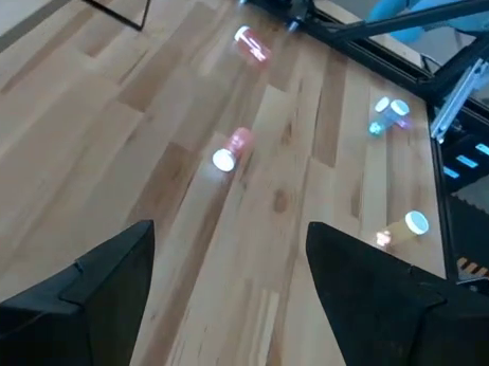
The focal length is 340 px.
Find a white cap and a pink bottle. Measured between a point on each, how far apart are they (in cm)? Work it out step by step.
White cap: pixel (414, 218), depth ≈ 39.3 cm
Pink bottle: pixel (227, 156), depth ≈ 41.8 cm
Difference across the image ≈ 22.7 cm
Depth difference = 41.8 − 39.3 = 2.5 cm
Distance = √(difference across the image² + depth difference²) = √(22.7² + 2.5²) = 22.8 cm
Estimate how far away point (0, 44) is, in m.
0.22
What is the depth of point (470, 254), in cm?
175.7
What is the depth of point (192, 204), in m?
0.37
